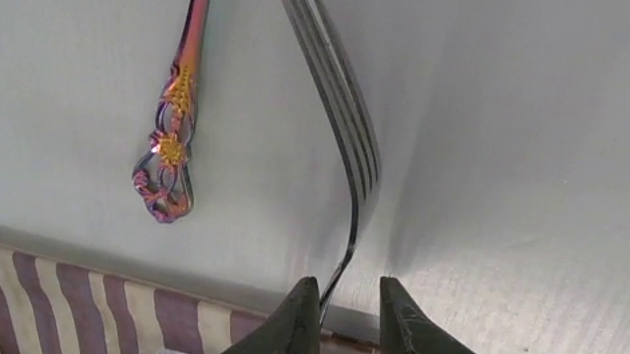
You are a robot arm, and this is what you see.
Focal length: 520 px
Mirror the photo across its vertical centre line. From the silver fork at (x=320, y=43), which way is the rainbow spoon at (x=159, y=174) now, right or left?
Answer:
right
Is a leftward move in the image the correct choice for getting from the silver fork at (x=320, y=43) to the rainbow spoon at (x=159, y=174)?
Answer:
yes
